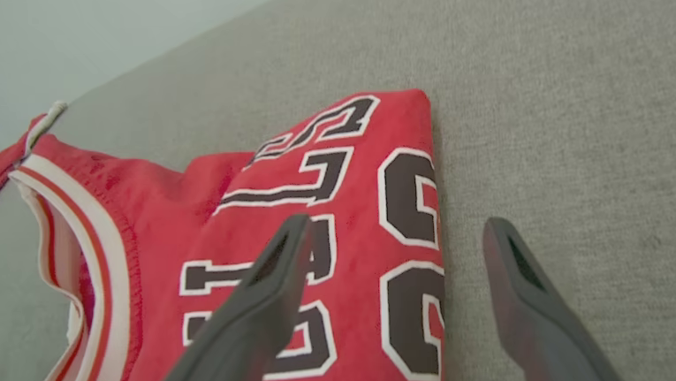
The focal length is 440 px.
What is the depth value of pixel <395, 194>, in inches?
approx. 6.5 inches
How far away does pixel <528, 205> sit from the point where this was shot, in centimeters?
approx. 16.3 centimeters
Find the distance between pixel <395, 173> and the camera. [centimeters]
approx. 16.9 centimeters
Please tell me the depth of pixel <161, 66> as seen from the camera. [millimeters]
approx. 458 millimeters
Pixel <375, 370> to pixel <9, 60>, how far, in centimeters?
approx. 110.5 centimeters
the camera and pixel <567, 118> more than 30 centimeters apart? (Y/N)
N
